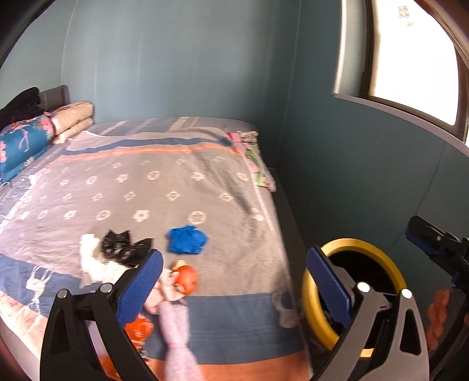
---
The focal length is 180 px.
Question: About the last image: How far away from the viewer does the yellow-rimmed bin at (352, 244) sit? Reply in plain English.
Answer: 33.5 cm or so.

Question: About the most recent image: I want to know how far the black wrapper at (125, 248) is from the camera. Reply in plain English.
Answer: About 32.4 cm.

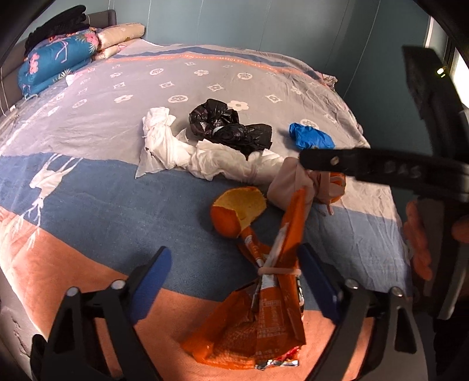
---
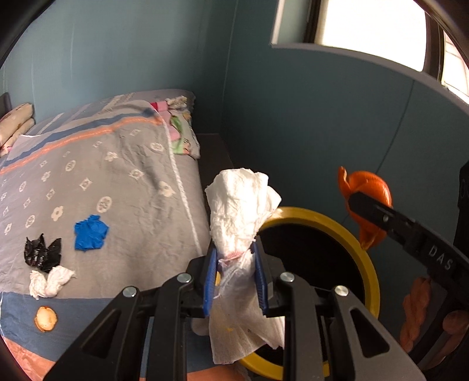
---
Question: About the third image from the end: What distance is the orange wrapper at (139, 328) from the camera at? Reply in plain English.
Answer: The depth is 18.9 cm.

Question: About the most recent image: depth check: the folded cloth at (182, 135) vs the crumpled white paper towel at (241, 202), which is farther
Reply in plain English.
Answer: The folded cloth sits farther back.

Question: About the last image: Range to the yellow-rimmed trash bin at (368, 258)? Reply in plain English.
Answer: 23.7 cm.

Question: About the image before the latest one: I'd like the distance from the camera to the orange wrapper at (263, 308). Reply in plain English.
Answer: That's 9.0 cm.

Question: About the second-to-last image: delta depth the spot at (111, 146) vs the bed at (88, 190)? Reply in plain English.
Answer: by 5.5 cm

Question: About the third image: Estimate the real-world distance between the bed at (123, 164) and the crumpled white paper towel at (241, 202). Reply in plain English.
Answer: The distance is about 44.5 cm.

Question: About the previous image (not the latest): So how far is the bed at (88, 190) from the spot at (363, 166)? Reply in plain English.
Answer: I'd say 26.2 cm.

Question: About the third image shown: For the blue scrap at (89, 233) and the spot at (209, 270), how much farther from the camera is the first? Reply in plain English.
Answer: The blue scrap at (89, 233) is farther by 16.2 cm.

